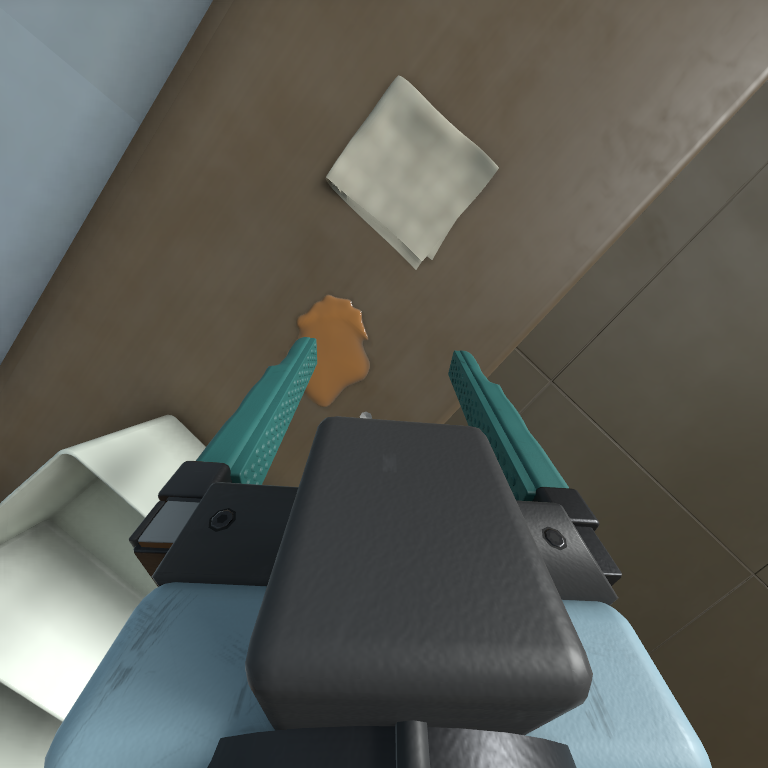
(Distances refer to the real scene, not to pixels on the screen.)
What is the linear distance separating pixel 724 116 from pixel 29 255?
1.999 ft

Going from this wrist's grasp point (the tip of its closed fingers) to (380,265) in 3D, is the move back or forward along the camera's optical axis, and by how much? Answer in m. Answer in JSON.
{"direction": "forward", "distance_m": 0.094}

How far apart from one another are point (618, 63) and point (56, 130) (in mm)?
438

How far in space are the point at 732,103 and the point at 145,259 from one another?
539 millimetres

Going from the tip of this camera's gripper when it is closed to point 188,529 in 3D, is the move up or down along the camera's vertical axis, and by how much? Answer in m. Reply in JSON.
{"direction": "down", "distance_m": 0.044}

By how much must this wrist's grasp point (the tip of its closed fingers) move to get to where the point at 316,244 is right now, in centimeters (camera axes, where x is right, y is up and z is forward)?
(-6.3, 11.3, 8.8)

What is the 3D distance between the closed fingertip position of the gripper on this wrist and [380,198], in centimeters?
16.9

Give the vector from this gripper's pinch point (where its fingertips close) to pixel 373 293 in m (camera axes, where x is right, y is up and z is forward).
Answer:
(-0.010, 0.071, 0.099)

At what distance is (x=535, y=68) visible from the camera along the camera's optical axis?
231mm

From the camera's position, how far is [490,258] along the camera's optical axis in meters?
0.263

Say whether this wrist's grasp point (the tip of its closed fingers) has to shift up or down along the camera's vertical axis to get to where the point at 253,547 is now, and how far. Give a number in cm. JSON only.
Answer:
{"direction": "down", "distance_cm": 4.6}

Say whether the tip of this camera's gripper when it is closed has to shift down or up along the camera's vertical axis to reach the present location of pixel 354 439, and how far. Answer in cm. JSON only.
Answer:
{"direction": "down", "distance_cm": 2.6}

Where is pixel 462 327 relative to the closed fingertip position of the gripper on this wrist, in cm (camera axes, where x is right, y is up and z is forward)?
(7.8, 4.0, 10.9)

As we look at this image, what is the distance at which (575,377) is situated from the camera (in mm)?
594

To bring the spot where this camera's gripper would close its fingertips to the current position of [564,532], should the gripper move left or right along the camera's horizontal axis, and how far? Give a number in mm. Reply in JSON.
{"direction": "right", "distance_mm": 38}

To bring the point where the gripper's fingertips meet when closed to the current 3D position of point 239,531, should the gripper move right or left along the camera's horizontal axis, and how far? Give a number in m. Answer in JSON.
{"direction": "left", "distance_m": 0.028}

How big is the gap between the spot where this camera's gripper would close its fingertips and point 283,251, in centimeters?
16.7

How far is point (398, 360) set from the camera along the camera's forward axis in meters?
0.282

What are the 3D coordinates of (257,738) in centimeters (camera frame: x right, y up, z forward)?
(-1.4, -3.8, 3.0)

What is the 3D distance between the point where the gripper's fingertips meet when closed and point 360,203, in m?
0.167
